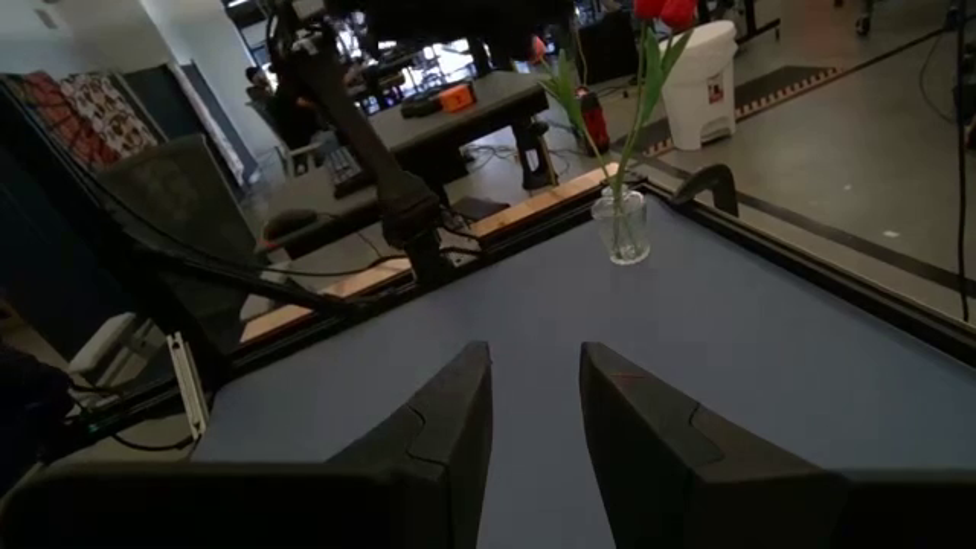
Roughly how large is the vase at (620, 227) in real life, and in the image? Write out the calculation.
True size ≈ 8.9 cm
Opposite edges: (618, 198), (623, 264)
Size in the image = √((623 - 618)² + (264 - 198)²) = 66 px
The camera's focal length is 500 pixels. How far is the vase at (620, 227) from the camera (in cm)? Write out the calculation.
Depth = focal length · true size / size in the image = 500 · 8.9 / 66 = 67.4 cm
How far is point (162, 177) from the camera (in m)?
1.47
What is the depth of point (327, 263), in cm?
107.2
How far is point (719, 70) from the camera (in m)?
2.70
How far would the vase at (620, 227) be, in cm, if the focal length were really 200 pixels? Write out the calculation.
Depth = focal length · true size / size in the image = 200 · 8.9 / 66 = 27.0 cm
